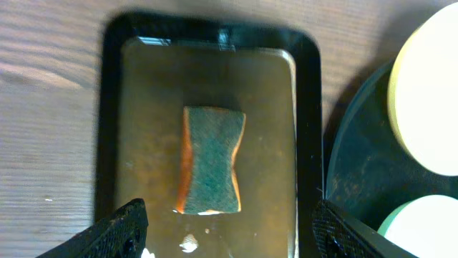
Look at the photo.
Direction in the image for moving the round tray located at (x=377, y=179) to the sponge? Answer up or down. up
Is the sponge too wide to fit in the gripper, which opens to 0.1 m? nope
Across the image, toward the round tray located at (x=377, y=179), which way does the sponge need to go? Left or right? right
